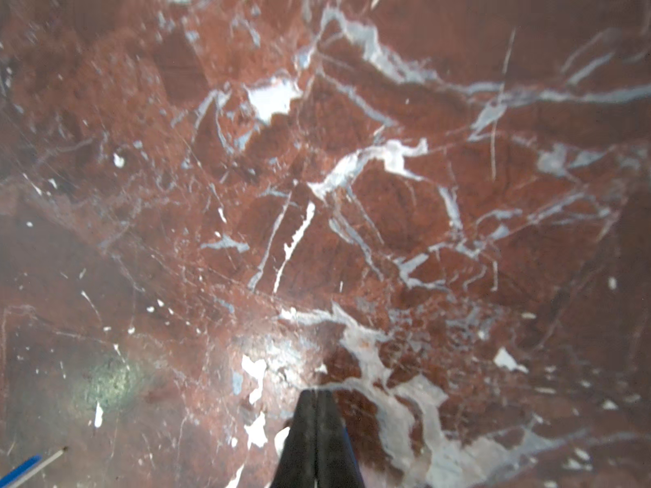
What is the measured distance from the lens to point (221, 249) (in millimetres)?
112

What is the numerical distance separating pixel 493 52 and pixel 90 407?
0.218 metres

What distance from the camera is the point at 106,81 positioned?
12.4cm

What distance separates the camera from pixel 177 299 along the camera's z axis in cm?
11.7

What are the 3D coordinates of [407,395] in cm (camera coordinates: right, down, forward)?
(2.8, 4.9, 9.7)

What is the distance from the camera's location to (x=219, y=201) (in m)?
0.112

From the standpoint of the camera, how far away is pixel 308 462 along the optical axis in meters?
0.064

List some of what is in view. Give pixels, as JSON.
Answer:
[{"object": "blue key", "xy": [16, 470]}]

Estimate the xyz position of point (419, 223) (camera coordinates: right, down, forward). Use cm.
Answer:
(3.2, -0.7, 9.6)

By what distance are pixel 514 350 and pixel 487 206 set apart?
44 mm

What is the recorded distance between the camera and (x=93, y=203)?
0.127 metres

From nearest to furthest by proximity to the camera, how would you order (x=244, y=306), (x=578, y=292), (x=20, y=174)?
(x=578, y=292)
(x=244, y=306)
(x=20, y=174)

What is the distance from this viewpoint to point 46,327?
0.134 metres

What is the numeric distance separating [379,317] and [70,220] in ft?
0.501

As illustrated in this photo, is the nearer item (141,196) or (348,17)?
(348,17)

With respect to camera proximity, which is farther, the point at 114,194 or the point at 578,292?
the point at 114,194

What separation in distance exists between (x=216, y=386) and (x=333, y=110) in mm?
114

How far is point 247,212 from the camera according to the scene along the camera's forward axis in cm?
11.0
